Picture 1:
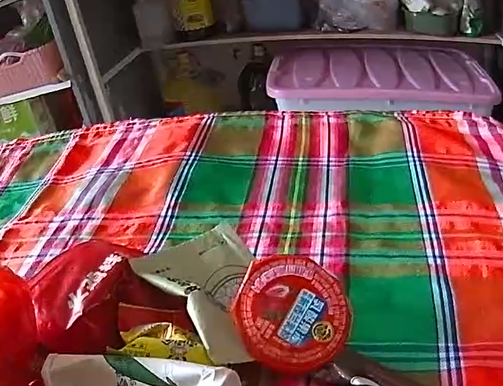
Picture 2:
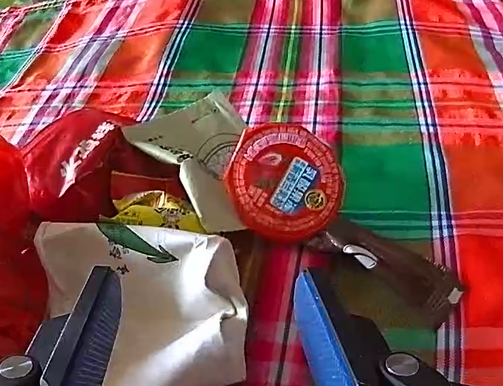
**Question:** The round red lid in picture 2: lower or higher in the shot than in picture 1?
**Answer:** higher

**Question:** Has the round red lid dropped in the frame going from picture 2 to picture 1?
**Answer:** yes

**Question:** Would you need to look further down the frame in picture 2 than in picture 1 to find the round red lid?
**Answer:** no

